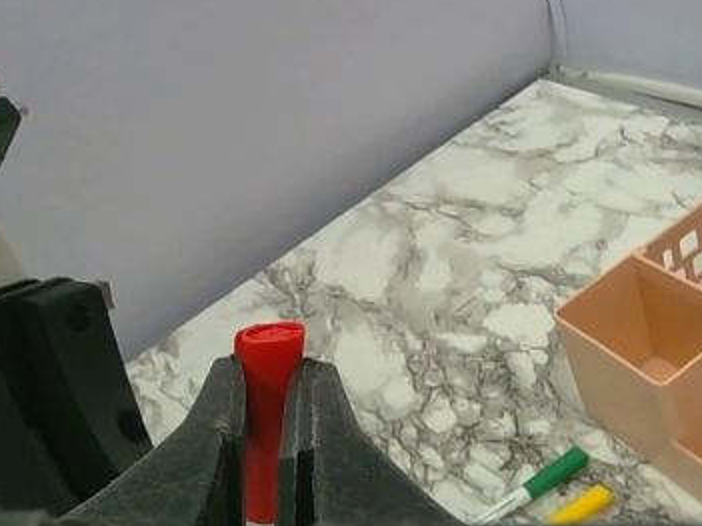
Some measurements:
Input: Does pixel (661, 451) lie farther from the camera than pixel (405, 365)?
Output: no
Input: Depth difference? pixel (417, 227) vs. pixel (643, 213). I need it in millimetres.
Output: about 103 mm
Input: Quick one: depth of pixel (199, 345), in millimetres?
Output: about 721 mm
Input: I'd like the distance from the camera to pixel (623, 177). I need it in millimetres.
Output: about 669 mm
Input: Find the distance between pixel (349, 313) and the camera. I need it in millimetres.
Output: about 669 mm
Input: What's the length of the vector from pixel (661, 451) to pixel (405, 365), in millimetres?
Output: about 209 mm
